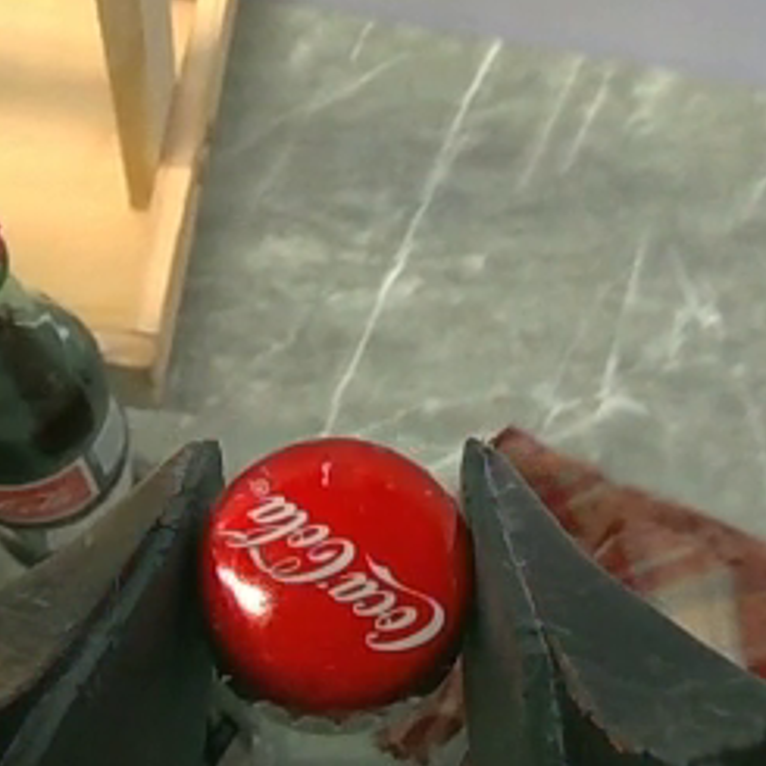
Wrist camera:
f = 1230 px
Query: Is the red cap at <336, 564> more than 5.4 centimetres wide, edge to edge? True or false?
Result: false
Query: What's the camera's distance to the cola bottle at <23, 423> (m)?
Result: 0.359 metres
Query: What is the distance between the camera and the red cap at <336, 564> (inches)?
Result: 4.6 inches
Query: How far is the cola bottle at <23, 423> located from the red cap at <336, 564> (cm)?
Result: 26.4 centimetres
